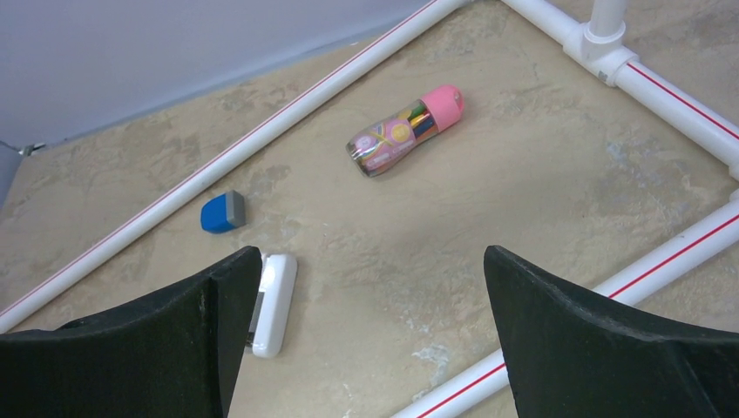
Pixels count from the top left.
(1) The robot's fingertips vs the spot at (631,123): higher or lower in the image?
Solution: Lower
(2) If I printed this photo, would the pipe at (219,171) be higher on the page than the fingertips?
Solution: Yes
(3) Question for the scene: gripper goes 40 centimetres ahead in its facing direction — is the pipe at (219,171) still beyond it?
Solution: No
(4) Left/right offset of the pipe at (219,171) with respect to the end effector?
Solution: Left 20.2 centimetres
